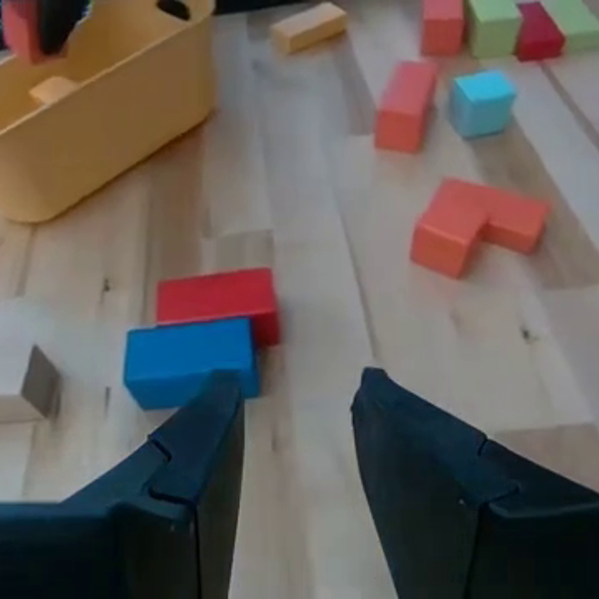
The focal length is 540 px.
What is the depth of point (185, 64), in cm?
34.9
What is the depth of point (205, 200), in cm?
35.6
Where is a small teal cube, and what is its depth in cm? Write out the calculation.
Pixel: (483, 90)
Opposite edges: (450, 104), (513, 104)
Span in the image = 513 - 450 = 63 px
Actual span ≈ 3.8 cm
Depth = focal length * actual span / span in the image = 540 * 3.8 / 63 = 32.6 cm
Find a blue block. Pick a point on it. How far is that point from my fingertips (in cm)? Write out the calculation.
Where the fingertips would meet: pixel (296, 399), depth ≈ 11.0 cm
Blue block: pixel (177, 355), depth ≈ 25.2 cm
Ahead = object depth - fingertip depth = 25.2 - 11.0 = 14.2 cm
Right of the fingertips ≈ -4.2 cm
Down from the fingertips ≈ 0.4 cm
Distance = sqrt(ahead^2 + right^2 + down^2) = sqrt(14.2^2 + (-4.2)^2 + 0.4^2) = 14.8 cm
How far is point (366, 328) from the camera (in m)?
0.281
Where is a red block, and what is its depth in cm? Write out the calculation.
Pixel: (217, 297)
Opposite edges: (156, 318), (277, 305)
Span in the image = sqrt((277 - 156)^2 + (318 - 305)^2) = 122 px
Actual span ≈ 6.0 cm
Depth = focal length * actual span / span in the image = 540 * 6.0 / 122 = 26.6 cm
